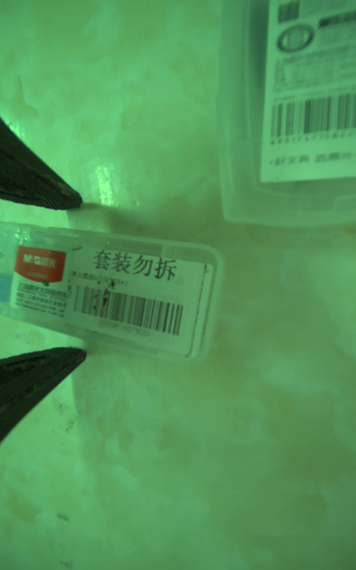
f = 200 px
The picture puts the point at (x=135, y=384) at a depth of 9.1 cm.
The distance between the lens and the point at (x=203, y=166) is 8.3 cm.
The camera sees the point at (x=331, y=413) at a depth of 7.1 cm.
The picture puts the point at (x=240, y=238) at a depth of 7.9 cm.
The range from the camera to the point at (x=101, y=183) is 9.6 cm.
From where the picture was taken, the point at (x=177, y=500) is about 8.6 cm away.
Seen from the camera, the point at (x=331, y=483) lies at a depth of 7.1 cm.
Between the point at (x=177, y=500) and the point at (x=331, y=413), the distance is 7.2 cm.
